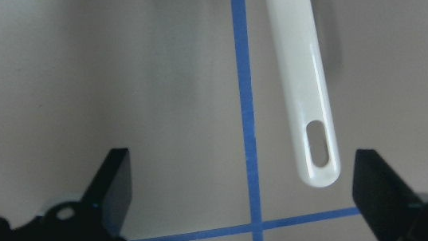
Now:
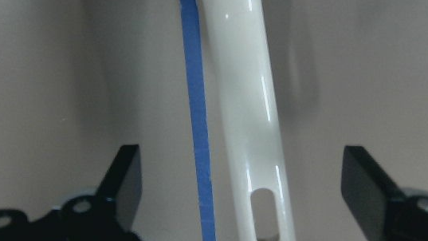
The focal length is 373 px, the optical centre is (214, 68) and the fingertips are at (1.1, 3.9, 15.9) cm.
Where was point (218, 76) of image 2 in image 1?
[275, 38]
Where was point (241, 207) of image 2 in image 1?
[299, 137]
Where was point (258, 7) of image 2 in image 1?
out of view
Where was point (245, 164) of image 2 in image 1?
[300, 104]
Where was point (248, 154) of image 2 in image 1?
[302, 96]
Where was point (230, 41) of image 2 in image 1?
[285, 11]
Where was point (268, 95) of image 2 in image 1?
[314, 51]
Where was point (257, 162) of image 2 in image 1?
[309, 102]
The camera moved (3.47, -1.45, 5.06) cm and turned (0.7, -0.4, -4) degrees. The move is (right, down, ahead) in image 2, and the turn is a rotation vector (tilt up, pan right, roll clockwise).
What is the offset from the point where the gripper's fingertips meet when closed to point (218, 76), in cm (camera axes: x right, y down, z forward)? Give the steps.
In image 1: (275, 38)
Lens distortion: small
With the camera's turn undone = (275, 38) rotated by (-0.7, 0.4, 4) degrees = (279, 47)
Disparity in x = 279 − 218 = 61 px
Pixels from centre = 279 − 214 = 65 px
Depth = (focal length × move right − pixels from centre × move ahead) ÷ disparity = (373 × 3.47 − 65 × 5.06) ÷ 61 = (1294.31 − 328.9) ÷ 61 = 965.41 ÷ 61 = 15.8 cm
Right of the camera = (x − centre x) × depth ÷ focal length = (218 − 214) × 15.8 ÷ 373 = 0.2 cm
Down from the camera = (y − centre y) × depth ÷ focal length = (76 − 68) × 15.8 ÷ 373 = 0.3 cm
Offset = (right, down, depth) − fingertips = (0.2, 0.3, 15.8) − (1.1, 3.9, 15.9) = (-0.9, -3.6, -0.1) cm
Would closing now pinch that exact spot? no
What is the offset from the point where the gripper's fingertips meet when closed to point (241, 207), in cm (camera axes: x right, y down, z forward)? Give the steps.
In image 1: (299, 137)
Lens distortion: small
With the camera's turn undone = (299, 137) rotated by (-0.7, 0.4, 4) degrees = (297, 148)
Disparity in y = 148 − 207 = -59 px
Pixels from centre = 148 − 68 = 80 px
Depth = (focal length × move down − pixels from centre × move ahead) ÷ disparity = (373 × (-1.45) − 80 × 5.06) ÷ (-59) = (-540.85 − 404.8) ÷ (-59) = -945.65 ÷ (-59) = 16.0 cm
Right of the camera = (x − centre x) × depth ÷ focal length = (241 − 214) × 16.0 ÷ 373 = 1.2 cm
Down from the camera = (y − centre y) × depth ÷ focal length = (207 − 68) × 16.0 ÷ 373 = 6.0 cm
Offset = (right, down, depth) − fingertips = (1.2, 6.0, 16.0) − (1.1, 3.9, 15.9) = (0.1, 2.1, 0.1) cm
Would closing now pinch that exact spot? no
